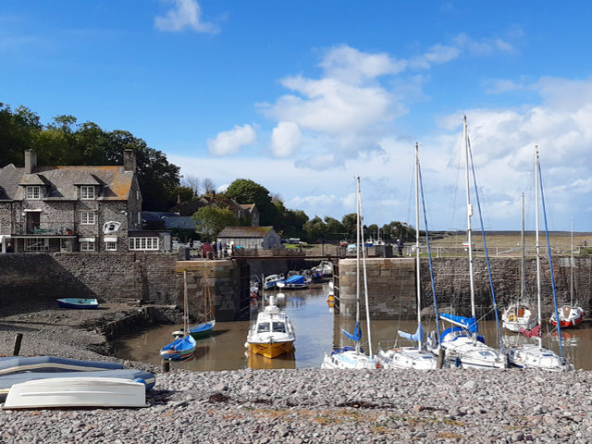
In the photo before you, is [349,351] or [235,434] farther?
[349,351]

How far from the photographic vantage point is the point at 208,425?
36.5ft

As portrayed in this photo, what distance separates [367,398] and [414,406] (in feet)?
4.45

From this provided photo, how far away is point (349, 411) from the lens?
12325 millimetres

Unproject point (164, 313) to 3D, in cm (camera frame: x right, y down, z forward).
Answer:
(-717, 499, 3630)

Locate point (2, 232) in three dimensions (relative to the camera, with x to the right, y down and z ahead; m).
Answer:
(-18.09, 0.66, 41.77)

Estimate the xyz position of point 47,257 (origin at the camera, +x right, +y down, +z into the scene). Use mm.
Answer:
(-14212, 2050, 38623)

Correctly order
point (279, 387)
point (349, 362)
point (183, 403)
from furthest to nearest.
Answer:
point (349, 362), point (279, 387), point (183, 403)

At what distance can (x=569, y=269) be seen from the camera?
122 ft

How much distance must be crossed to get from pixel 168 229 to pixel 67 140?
14904 millimetres

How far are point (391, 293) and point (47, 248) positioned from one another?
70.1 ft

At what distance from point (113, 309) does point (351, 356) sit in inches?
714

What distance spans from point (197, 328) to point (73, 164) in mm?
40877

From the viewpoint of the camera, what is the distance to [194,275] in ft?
122

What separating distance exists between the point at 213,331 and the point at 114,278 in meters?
8.31

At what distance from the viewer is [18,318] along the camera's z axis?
102ft

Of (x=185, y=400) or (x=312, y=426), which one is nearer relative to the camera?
(x=312, y=426)

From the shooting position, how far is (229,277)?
121 feet

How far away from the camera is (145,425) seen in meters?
11.2

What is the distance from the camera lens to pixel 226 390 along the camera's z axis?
48.1ft

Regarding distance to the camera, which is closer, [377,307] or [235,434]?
[235,434]

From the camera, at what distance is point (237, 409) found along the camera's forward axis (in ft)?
40.3

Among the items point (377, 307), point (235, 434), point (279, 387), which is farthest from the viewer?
point (377, 307)
